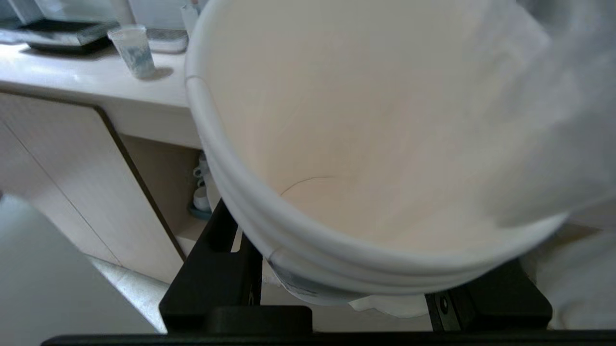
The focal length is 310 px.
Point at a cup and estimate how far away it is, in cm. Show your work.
Location: (127, 36)
Edge pixels: (125, 25), (137, 77)
Size in pixels = √((137 - 125)² + (77 - 25)²) = 53 px
Real size ≈ 11.2 cm
Distance from the camera = focal length · real size / size in pixels = 310 · 11.2 / 53 = 65.5 cm
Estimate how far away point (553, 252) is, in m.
0.653
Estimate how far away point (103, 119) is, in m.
0.695
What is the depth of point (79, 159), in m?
0.849
